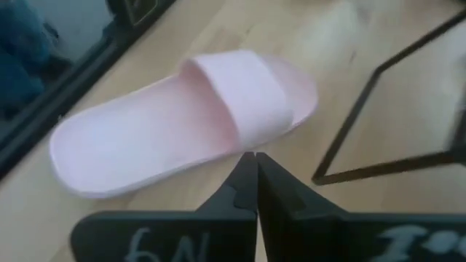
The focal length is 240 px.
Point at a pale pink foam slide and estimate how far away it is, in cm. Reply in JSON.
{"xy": [238, 97], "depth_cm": 18.9}
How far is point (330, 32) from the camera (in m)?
0.329
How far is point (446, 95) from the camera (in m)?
0.345
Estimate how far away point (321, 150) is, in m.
0.267
